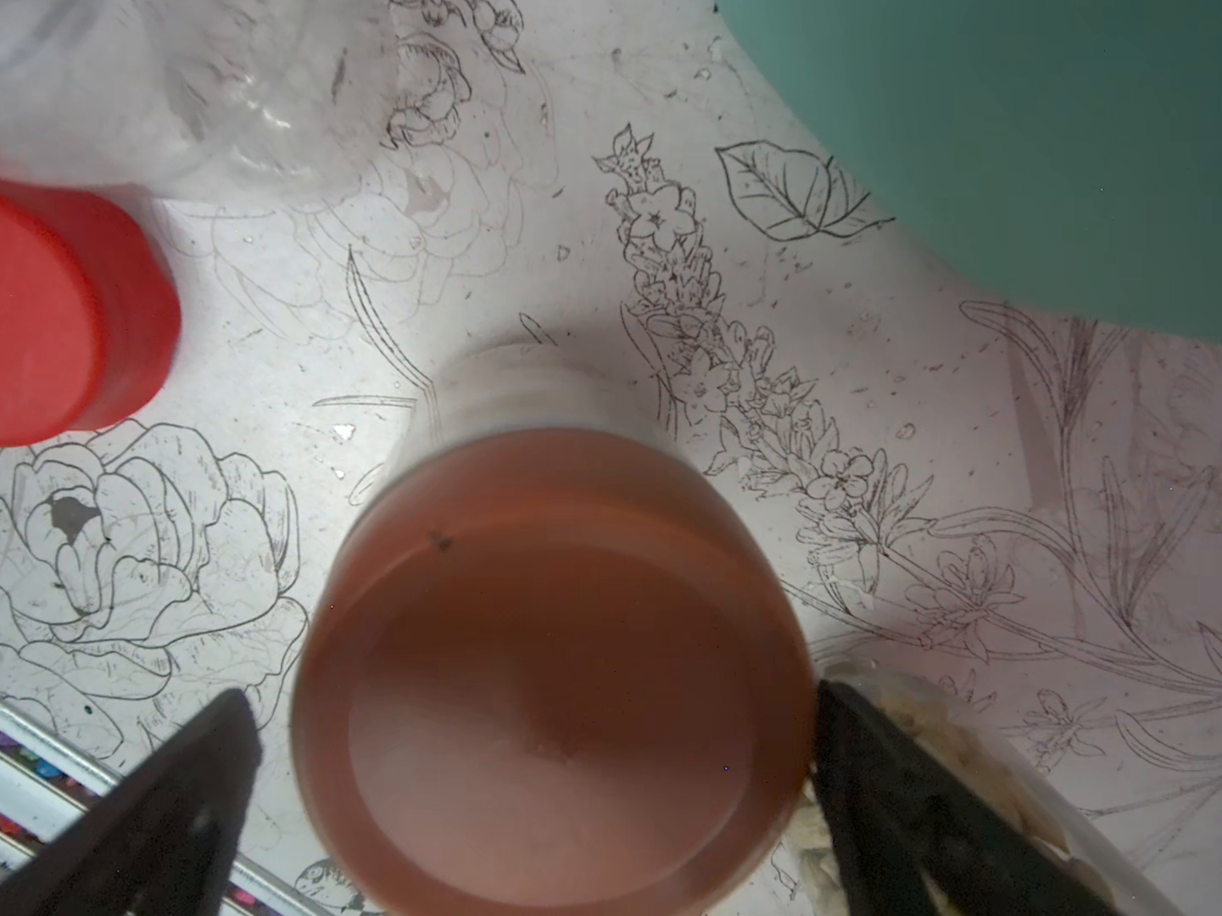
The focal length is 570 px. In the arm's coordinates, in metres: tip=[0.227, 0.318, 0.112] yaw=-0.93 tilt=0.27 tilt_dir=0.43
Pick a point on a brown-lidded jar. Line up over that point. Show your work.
Brown-lidded jar: at (553, 676)
Spot straight below the gripper: (536, 723)
Gap right in the picture ≈ 0.001 m
Gap up in the picture ≈ 0.014 m
Picture right, in the arm's axes = (cos(yaw), sin(yaw)) = (cos(-0.93), sin(-0.93)) = (0.598, -0.802)
Picture up, in the arm's axes = (-sin(yaw), cos(yaw)) = (0.802, 0.598)
Move = gap right · picture right + gap up · picture up = 0.001 · (0.598, -0.802) + 0.014 · (0.802, 0.598) = (0.012, 0.008) m
Target = tip + move = (0.227, 0.318) + (0.012, 0.008) = (0.239, 0.326) m
Length of the move = √(0.012² + 0.008²) = 0.014 m
Lined up before the move (within 0.02 m)? 0.014 < 0.02, so yes
